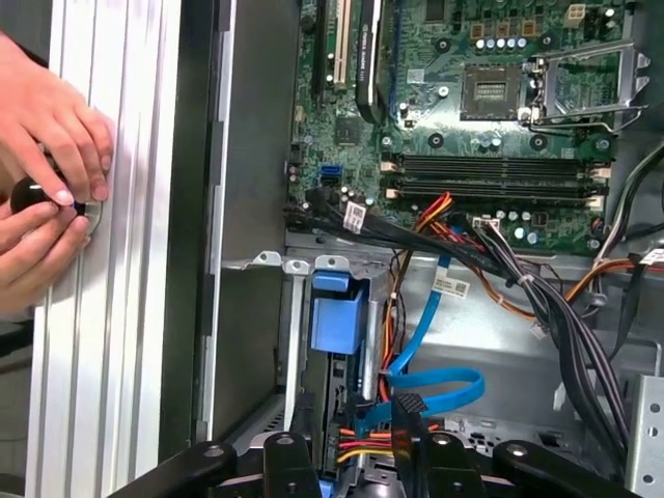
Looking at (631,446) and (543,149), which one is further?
(543,149)

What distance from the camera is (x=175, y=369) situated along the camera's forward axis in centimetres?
20.7

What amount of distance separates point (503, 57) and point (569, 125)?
0.236 feet

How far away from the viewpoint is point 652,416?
0.168 metres

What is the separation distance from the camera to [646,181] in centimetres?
29.2

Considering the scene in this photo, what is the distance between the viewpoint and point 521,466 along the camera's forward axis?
0.102 m

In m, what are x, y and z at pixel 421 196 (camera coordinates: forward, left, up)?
(0.318, -0.071, 0.044)

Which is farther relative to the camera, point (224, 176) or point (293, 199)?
point (293, 199)

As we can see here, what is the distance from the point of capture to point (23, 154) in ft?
1.184

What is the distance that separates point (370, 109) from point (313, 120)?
0.083m

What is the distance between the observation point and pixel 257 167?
26.5 centimetres

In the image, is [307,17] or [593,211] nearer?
[593,211]

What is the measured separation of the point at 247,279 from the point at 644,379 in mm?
229

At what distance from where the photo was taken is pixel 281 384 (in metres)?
0.373

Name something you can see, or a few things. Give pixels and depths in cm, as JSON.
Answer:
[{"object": "ribbed aluminium table", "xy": [115, 312], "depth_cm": 42.3}]

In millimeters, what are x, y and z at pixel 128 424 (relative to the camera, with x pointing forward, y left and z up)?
(422, 208, -177)

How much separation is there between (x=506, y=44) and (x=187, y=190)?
0.862 feet

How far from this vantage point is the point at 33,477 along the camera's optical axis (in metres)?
0.456
